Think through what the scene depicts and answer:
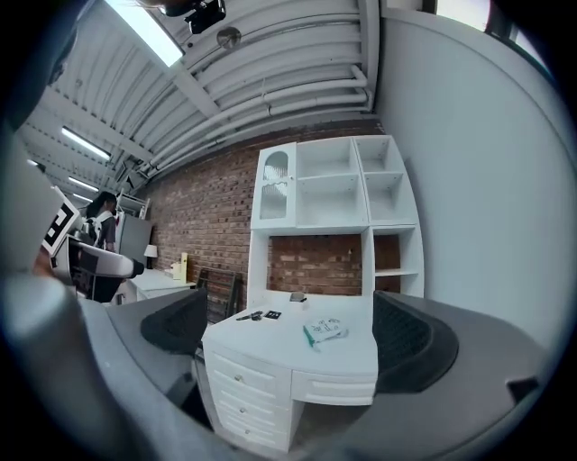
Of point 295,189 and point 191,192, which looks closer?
point 295,189

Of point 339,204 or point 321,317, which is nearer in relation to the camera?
point 321,317

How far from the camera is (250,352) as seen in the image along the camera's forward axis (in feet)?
1.18

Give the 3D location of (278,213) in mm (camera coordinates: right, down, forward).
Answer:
(-63, -84, 825)

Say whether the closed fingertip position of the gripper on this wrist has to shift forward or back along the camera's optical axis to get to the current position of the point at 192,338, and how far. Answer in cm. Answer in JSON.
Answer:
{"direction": "back", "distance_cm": 5.3}

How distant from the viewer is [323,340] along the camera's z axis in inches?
16.94

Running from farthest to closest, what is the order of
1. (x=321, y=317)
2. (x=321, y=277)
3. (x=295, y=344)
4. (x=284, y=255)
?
(x=284, y=255) > (x=321, y=277) > (x=321, y=317) > (x=295, y=344)

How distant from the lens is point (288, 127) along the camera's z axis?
142.5cm

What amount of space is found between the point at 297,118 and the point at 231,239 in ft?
4.93

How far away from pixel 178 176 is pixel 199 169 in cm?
61.4

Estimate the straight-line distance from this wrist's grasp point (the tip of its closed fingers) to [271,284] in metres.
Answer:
1.04

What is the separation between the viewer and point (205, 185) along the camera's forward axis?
157.7 cm

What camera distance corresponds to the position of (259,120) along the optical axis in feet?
4.38

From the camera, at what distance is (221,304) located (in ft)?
3.69

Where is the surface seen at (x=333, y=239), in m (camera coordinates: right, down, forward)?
(0.339, 0.094, 1.003)

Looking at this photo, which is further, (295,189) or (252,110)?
(252,110)

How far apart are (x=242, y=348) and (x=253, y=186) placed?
1.29 meters

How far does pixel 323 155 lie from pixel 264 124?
2.904ft

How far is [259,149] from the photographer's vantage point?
1459mm

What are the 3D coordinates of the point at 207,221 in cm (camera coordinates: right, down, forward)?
(-91.1, -6.4, 141.0)

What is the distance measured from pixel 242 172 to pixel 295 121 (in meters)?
0.86

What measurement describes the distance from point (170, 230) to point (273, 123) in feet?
6.53

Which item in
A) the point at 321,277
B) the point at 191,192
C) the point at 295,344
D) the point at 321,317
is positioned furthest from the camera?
the point at 191,192

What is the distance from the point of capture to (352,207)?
939 mm

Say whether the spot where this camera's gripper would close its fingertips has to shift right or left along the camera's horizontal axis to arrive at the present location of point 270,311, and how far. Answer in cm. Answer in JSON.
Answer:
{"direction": "left", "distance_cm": 10.0}

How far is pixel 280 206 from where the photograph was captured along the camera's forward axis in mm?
831

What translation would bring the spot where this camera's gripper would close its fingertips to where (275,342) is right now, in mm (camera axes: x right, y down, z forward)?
(-43, 391, 326)
